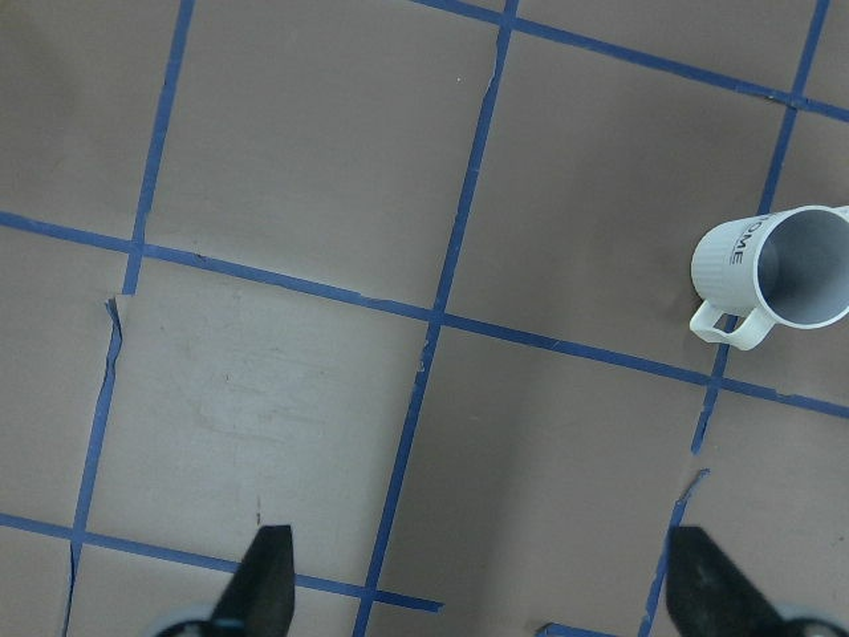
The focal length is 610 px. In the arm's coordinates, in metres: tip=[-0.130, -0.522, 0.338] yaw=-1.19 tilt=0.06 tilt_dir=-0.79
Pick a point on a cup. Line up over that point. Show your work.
Cup: at (776, 272)
Where the gripper would land: (419, 358)
Gap right in the picture ~ 0.294 m
Gap up in the picture ~ 0.067 m
Picture right, in the arm's axes = (cos(yaw), sin(yaw)) = (cos(-1.19), sin(-1.19)) = (0.372, -0.928)
Picture up, in the arm's axes = (-sin(yaw), cos(yaw)) = (0.928, 0.372)
Move = gap right * picture right + gap up * picture up = 0.294 * (0.372, -0.928) + 0.067 * (0.928, 0.372) = (0.172, -0.248) m
Goal = tip + move = (-0.130, -0.522) + (0.172, -0.248) = (0.042, -0.770) m
Length of the move = sqrt(0.172**2 + (-0.248)**2) = 0.302 m
Already lined up (within 0.02 m)? 0.302 >= 0.02, so no
